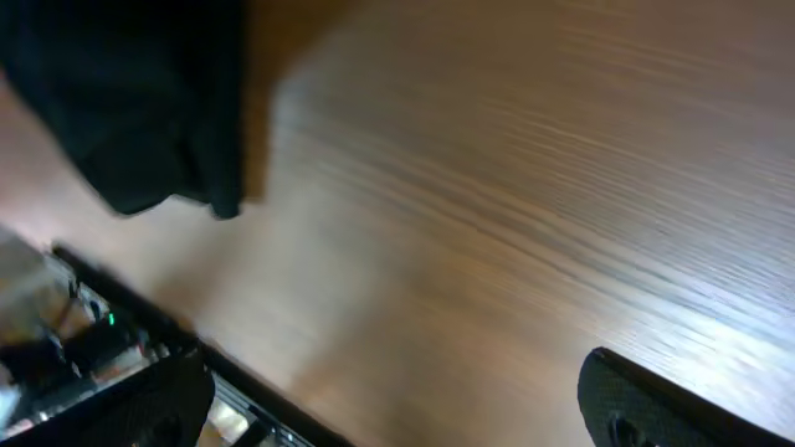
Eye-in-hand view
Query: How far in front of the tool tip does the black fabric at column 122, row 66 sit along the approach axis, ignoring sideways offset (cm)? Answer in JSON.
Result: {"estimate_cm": 14.7}
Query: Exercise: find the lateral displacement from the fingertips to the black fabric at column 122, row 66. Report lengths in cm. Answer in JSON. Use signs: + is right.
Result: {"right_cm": -14.0}
